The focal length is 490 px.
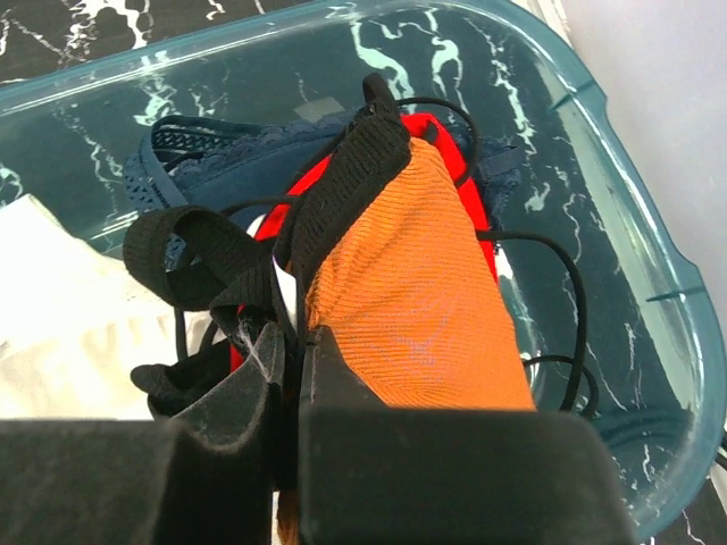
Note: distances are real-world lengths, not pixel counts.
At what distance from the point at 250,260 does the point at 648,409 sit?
0.26 metres

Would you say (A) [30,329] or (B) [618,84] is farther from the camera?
(B) [618,84]

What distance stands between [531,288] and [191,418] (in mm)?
251

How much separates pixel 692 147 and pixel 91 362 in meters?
0.35

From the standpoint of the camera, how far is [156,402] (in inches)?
6.80

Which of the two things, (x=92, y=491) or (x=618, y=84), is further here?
(x=618, y=84)

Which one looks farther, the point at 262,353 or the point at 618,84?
the point at 618,84

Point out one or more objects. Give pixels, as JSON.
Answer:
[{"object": "blue bin", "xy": [638, 295]}]

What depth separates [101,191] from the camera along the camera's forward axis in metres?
0.26

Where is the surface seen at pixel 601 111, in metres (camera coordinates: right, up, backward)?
(0.106, 0.072, -0.228)

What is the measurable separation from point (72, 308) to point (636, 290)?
0.30 metres

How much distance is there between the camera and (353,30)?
0.925 feet

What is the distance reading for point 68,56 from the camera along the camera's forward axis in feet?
0.88

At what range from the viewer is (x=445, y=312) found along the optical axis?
161mm

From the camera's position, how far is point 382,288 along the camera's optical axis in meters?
0.15

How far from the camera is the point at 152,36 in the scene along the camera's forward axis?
28.1cm

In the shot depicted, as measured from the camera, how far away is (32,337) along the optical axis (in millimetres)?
169

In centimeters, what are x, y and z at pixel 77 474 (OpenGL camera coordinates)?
(-1.8, -1.3, -3.0)
